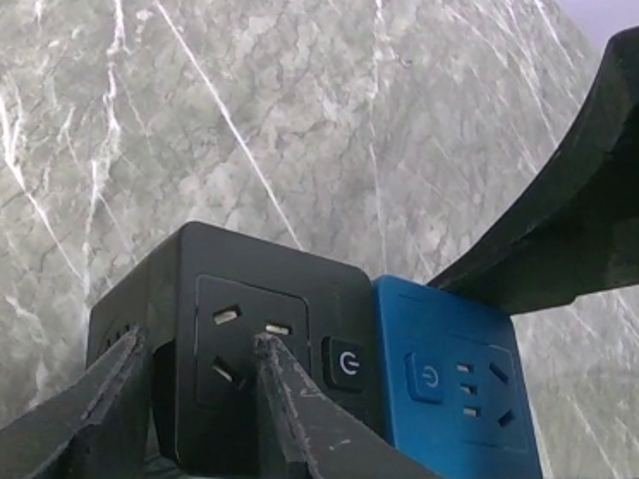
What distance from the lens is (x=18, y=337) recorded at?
204 mm

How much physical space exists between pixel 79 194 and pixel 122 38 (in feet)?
0.275

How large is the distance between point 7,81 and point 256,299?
0.491 ft

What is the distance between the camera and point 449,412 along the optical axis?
0.605ft

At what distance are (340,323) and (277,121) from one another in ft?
0.571

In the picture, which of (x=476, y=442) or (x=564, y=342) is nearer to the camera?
(x=476, y=442)

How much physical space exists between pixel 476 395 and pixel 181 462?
9.5 cm

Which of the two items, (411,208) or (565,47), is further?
(565,47)

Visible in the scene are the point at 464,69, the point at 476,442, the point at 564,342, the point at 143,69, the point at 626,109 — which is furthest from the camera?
the point at 464,69

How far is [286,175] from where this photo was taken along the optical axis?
0.314 metres

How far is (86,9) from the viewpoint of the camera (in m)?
0.280

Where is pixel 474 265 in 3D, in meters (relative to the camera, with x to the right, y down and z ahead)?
(0.044, 0.008, 0.201)

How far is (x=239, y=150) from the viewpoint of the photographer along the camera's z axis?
30.2 cm

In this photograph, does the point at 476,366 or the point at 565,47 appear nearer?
the point at 476,366

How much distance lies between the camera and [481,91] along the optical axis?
468 millimetres

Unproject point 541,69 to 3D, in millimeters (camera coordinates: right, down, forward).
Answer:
(167, -129, 542)

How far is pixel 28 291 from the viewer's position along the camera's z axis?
0.698 ft

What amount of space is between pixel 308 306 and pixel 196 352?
0.036 meters

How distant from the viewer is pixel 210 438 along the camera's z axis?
0.136 meters

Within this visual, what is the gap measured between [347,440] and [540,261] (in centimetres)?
12.5

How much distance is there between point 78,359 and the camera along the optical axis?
214mm

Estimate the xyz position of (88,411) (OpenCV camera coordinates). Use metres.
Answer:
(-0.034, 0.025, 0.093)

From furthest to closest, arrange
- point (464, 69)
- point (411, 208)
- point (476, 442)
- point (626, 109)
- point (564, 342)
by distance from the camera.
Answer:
point (464, 69) > point (564, 342) > point (411, 208) > point (476, 442) > point (626, 109)
